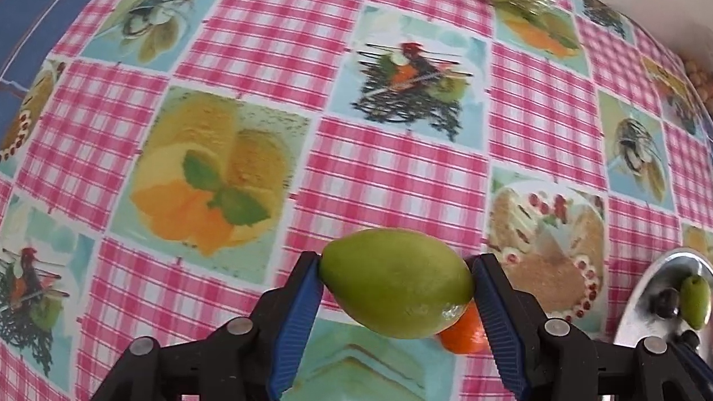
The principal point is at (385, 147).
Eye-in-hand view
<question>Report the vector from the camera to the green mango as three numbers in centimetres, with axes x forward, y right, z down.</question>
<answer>9.8, 0.1, 3.3</answer>
